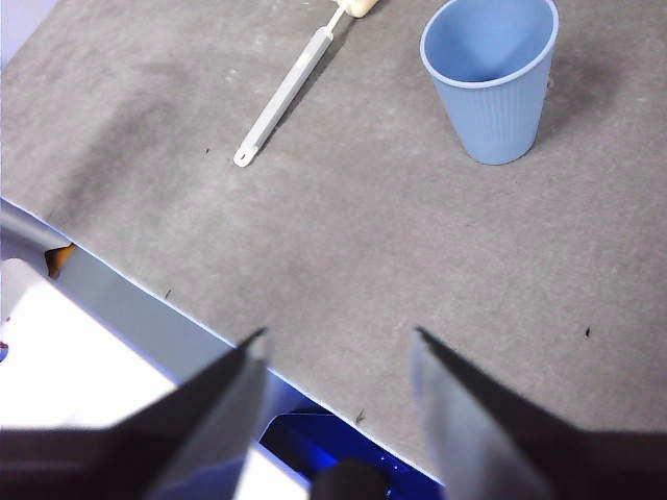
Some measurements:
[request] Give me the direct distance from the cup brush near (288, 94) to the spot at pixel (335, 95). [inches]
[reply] About 2.0 in
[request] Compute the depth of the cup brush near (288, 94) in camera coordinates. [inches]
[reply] About 18.8 in
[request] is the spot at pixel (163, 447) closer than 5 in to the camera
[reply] Yes
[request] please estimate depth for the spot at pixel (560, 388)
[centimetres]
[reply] About 29.9 cm
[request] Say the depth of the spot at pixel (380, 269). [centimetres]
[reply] About 37.5 cm
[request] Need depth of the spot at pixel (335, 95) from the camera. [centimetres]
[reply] About 46.4 cm
